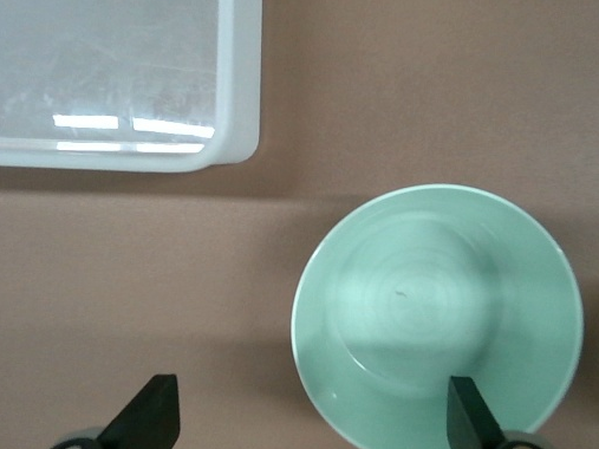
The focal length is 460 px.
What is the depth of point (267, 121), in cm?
22.2
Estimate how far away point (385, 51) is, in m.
0.219
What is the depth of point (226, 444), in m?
0.234
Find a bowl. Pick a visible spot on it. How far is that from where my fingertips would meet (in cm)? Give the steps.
Where the fingertips would meet: at (312, 403), depth: about 16.4 cm
Bowl: at (438, 281), depth: about 22.9 cm
Forward = object depth - fingertip depth = 22.9 - 16.4 = 6.5 cm
Right of the fingertips: about 5.9 cm
Down from the fingertips: about -3.7 cm
Straight-line distance = sqrt(forward^2 + right^2 + down^2) = sqrt(6.5^2 + 5.9^2 + (-3.7)^2) = 9.5 cm
